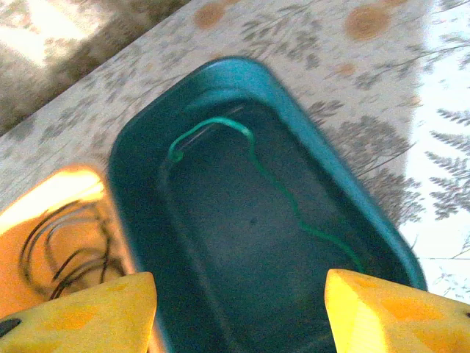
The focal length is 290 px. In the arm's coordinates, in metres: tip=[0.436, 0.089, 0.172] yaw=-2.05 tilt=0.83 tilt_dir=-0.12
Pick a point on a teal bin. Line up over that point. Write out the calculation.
Teal bin: at (242, 66)
Going straight down, the gripper lands at: (308, 277)
Error right in the image ≈ -0.028 m
Error up in the image ≈ 0.161 m
Image right, in the arm's axes = (cos(yaw), sin(yaw)) = (cos(-2.05), sin(-2.05)) = (-0.461, -0.887)
Image up, in the arm's axes = (-sin(yaw), cos(yaw)) = (0.887, -0.461)
Move = error right × image right + error up × image up = -0.028 × (-0.461, -0.887) + 0.161 × (0.887, -0.461) = (0.156, -0.049) m
Goal = tip + move = (0.436, 0.089) + (0.156, -0.049) = (0.592, 0.040) m
Distance to move = √(0.156² + (-0.049)²) = 0.164 m
Lined up before the move (within 0.02 m)? 0.164 ≥ 0.02, so no
